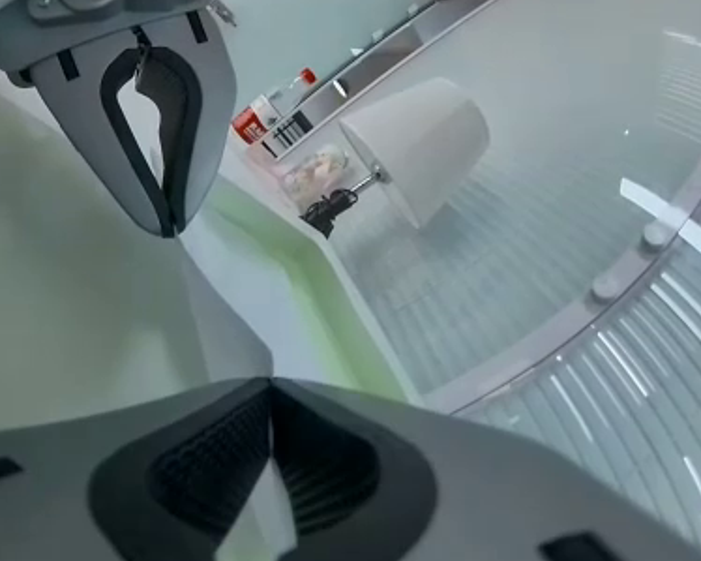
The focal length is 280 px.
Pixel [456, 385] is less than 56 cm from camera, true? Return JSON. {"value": true}
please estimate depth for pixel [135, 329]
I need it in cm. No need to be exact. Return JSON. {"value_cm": 13}
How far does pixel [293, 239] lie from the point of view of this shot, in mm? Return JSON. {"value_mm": 331}
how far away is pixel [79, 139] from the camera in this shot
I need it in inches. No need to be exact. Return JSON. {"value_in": 3}
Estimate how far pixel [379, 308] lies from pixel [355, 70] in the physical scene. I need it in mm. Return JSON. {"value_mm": 1633}
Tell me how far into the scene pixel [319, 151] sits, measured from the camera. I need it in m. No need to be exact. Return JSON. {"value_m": 0.66}
